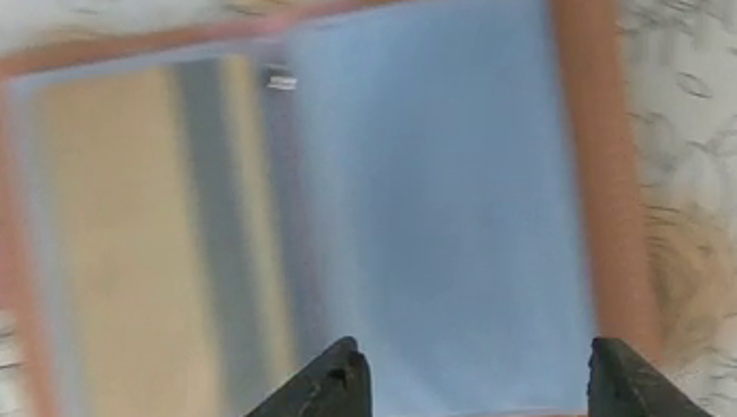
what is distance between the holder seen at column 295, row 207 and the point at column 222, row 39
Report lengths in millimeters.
46 millimeters
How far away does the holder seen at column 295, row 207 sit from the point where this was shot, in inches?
8.6 inches
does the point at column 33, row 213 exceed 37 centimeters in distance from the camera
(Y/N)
N
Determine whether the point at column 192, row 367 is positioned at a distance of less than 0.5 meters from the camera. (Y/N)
Y
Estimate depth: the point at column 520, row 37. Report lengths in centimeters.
20.5 centimeters
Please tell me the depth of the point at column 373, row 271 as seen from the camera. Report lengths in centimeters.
21.5 centimeters
